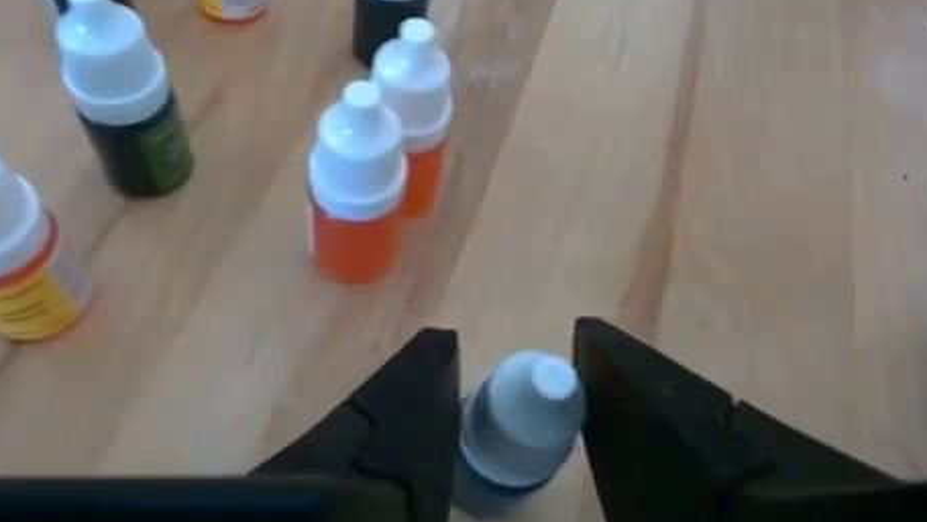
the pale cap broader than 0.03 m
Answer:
No.
